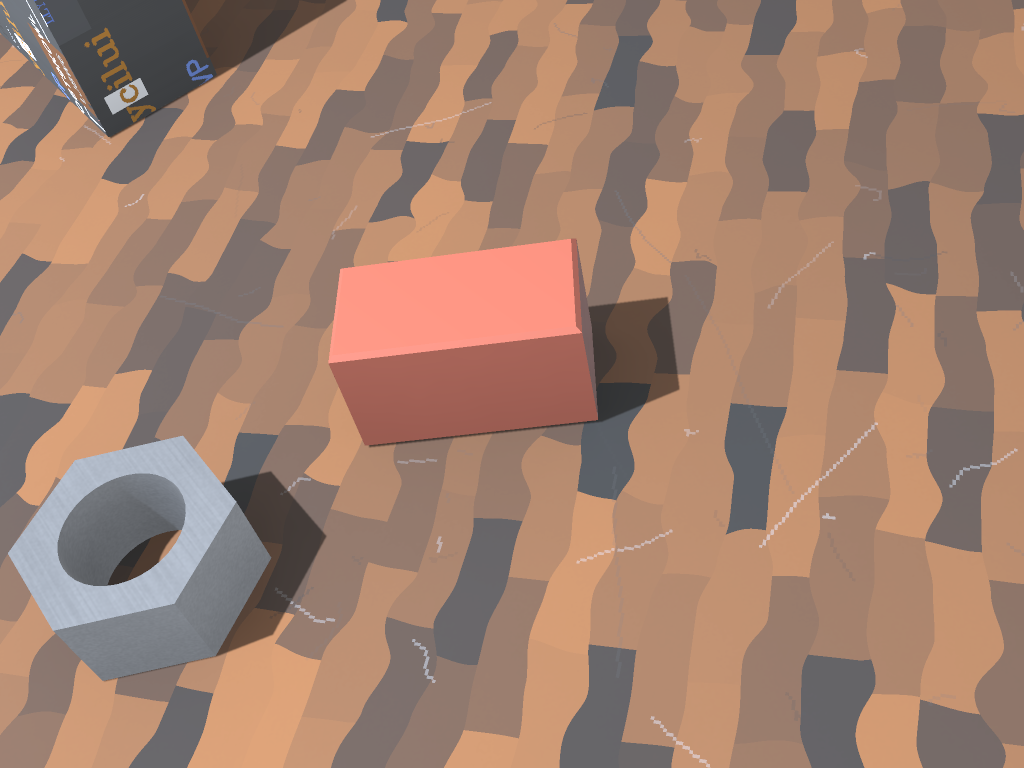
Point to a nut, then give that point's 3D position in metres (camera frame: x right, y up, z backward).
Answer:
(111, 526), at (-0.080, -0.029, -0.232)

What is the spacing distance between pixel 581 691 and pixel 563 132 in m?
0.156

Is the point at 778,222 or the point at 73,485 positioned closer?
the point at 73,485

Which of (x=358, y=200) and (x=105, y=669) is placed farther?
(x=358, y=200)

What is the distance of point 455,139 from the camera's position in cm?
30.8

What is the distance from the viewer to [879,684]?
19.4 centimetres

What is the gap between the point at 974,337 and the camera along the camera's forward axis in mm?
237

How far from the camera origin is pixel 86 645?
21.0cm

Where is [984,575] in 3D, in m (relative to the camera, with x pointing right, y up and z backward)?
(0.083, -0.034, -0.203)

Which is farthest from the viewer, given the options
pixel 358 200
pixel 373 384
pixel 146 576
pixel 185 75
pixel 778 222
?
pixel 185 75

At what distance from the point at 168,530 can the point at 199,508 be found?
0.028 meters

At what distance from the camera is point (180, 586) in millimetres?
206

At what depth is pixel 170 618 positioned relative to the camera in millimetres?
207

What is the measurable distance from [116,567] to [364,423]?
0.058 m

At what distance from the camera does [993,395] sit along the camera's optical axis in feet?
0.745

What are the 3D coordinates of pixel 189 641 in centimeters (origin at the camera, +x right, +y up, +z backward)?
(-6.0, -4.8, -21.4)

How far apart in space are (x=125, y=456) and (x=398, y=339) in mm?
59

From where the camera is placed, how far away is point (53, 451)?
26.0 cm
